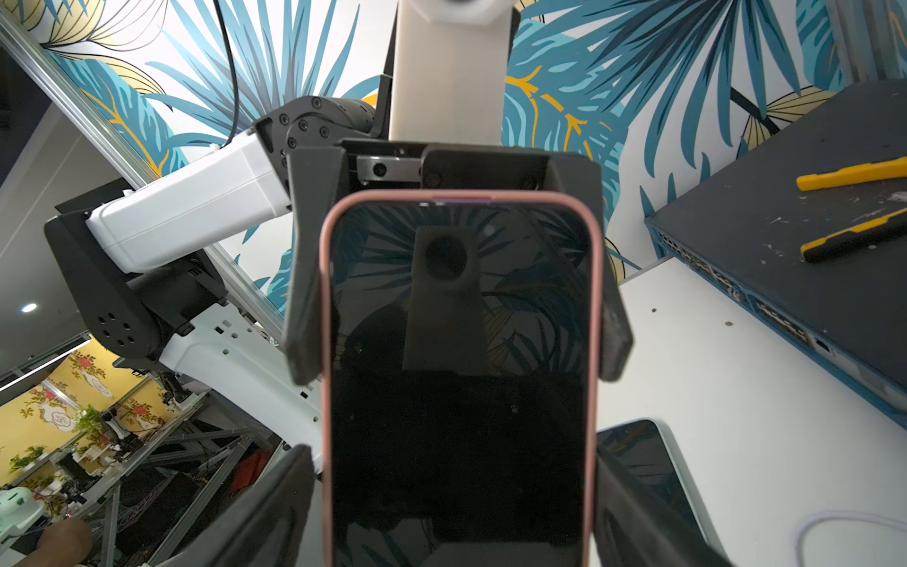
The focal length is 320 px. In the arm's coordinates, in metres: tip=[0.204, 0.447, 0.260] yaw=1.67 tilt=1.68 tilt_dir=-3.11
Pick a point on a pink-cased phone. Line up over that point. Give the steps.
Pink-cased phone: pixel (395, 195)
Going straight down, the gripper lands at: (448, 460)
Offset right in the picture ≈ 0.029 m (measured in the arm's xy plane; from this camera angle, the point appears left of the landing spot)
Offset up in the picture ≈ 0.009 m
Picture right, in the arm's axes = (cos(yaw), sin(yaw)) = (cos(1.67), sin(1.67)) = (-0.099, 0.995)
Picture up, in the arm's axes = (-sin(yaw), cos(yaw)) = (-0.995, -0.099)
Move = offset right × picture right + offset up × picture up = 0.029 × (-0.099, 0.995) + 0.009 × (-0.995, -0.099) = (-0.012, 0.028) m
Goal = tip + move = (0.204, 0.447) + (-0.012, 0.028) = (0.192, 0.475) m
Length of the move = √((-0.012)² + 0.028²) = 0.030 m
Lined up already (within 0.02 m)? 0.030 ≥ 0.02, so no
